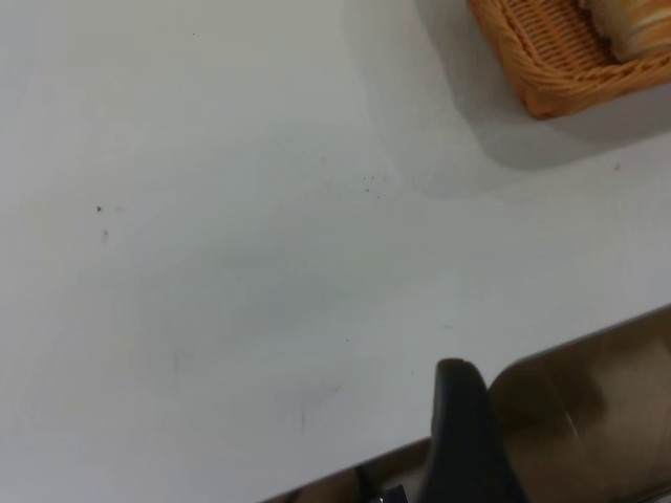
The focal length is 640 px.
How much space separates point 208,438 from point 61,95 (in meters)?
0.27

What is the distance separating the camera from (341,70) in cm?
47.6

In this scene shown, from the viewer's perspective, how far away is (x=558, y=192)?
0.42m

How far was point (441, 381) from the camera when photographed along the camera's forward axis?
11.5 cm

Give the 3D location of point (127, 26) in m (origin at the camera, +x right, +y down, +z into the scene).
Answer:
(-0.164, -0.177, 0.493)

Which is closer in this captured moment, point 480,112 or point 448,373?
point 448,373

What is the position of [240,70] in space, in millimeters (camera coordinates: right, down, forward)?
(-75, -139, 475)

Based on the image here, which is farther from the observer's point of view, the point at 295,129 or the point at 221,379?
the point at 295,129

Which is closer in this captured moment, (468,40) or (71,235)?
(71,235)

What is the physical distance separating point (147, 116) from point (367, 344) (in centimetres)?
22.8

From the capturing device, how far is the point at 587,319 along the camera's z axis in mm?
384

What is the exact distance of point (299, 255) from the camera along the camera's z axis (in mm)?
411

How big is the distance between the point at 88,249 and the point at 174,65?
0.509ft

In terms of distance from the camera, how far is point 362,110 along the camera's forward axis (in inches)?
18.07

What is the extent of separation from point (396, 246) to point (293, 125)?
0.392 ft

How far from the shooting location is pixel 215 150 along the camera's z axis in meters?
0.45

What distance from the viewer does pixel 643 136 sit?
1.446 ft
